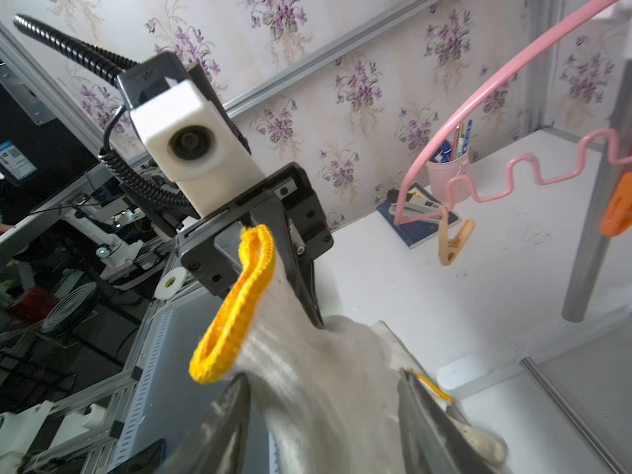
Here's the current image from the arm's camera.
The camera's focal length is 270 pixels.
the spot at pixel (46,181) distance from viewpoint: 64.6 centimeters
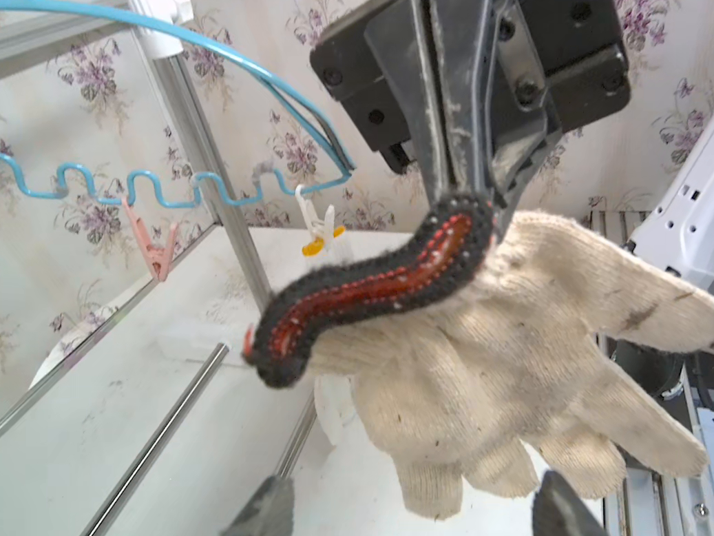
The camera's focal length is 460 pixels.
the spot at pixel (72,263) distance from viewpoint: 78.4 centimeters
